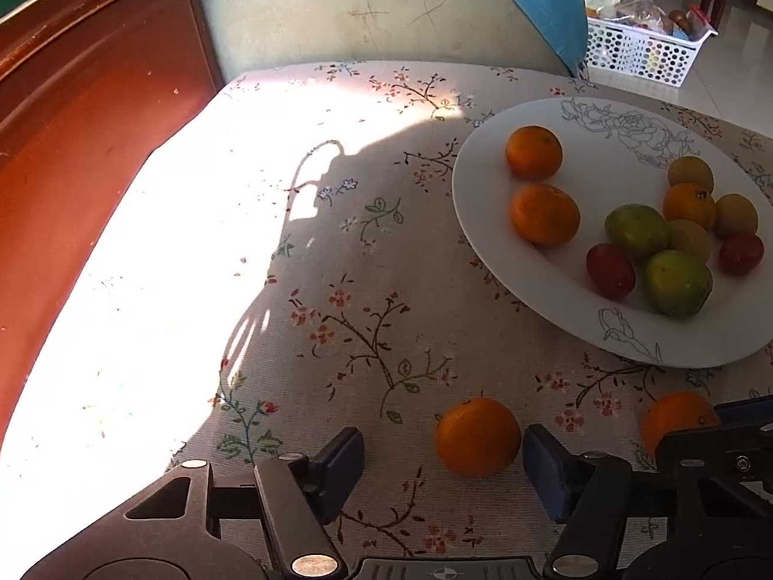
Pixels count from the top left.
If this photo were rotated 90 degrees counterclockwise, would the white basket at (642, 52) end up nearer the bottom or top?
top
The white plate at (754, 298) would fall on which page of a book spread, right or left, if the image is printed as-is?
right
